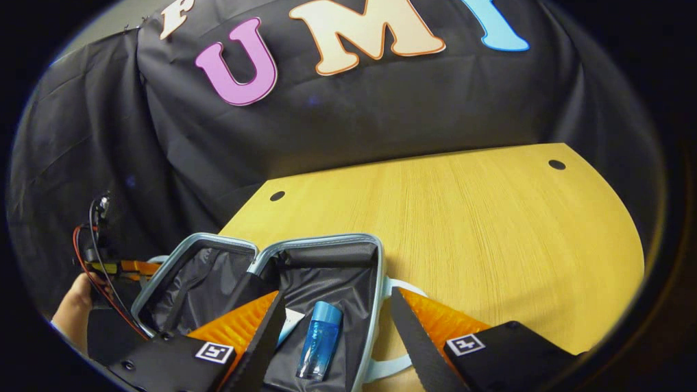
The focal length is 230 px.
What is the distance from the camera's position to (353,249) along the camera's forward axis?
336mm

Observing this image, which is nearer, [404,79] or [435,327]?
[435,327]

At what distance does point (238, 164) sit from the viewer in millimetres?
733

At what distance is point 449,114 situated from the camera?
1.782ft

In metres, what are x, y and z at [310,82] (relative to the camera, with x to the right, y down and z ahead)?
(-0.102, -0.361, 0.534)

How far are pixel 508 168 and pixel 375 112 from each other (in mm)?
418

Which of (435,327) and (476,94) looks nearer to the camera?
(435,327)

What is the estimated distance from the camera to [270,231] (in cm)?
53.3

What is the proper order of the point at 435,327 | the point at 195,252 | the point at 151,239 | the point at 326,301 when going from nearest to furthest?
the point at 435,327
the point at 326,301
the point at 195,252
the point at 151,239

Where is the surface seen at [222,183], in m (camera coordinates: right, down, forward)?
(-0.504, -0.060, 0.780)

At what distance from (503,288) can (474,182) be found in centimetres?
31.4

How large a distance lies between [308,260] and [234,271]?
154 mm

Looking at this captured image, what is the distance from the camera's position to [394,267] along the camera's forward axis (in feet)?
1.169

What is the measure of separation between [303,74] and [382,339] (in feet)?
2.285

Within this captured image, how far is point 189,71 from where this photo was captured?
0.515 metres

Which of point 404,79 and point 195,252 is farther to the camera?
point 404,79

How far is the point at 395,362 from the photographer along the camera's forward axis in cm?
20.5

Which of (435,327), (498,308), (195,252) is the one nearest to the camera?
(435,327)

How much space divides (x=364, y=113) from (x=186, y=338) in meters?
0.635

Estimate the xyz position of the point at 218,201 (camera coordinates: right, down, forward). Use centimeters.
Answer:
(-54.2, 2.6, 81.1)

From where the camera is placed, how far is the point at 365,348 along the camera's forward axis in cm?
19.6

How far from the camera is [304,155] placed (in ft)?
2.267

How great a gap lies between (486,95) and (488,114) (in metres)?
0.068
